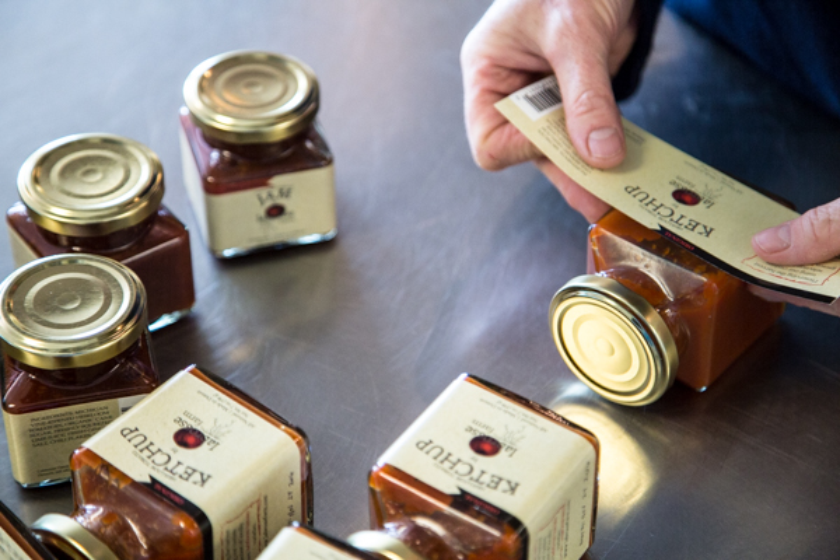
Looking at this photo, what's the depth of the gold metal lid located at (91,184) (centimetres)? No need to be exact. Format: JSON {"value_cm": 59}
What distance is the jar label located at (262,207) from the camera at (centimetres)? No need to be exact. Format: JSON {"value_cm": 63}
How far from the camera would you say point (244,38) is (centimetres)? No need to be exact. Format: JSON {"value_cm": 76}
Is the camera more than 80cm away from the unlabeled jar located at (653,317)? Format: JSON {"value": false}
Kindly provide the distance between the unlabeled jar located at (653,317) and the jar label located at (262,207). I need it in centimetres. No need to be exact. Format: JSON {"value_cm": 17}
For this image, determine the depth of point (205,312). I need it in centimetres. No need to be exact. Format: JSON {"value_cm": 62}
i need the depth for point (510,191)
I need it in centimetres. No need to be exact. Format: JSON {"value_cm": 68}
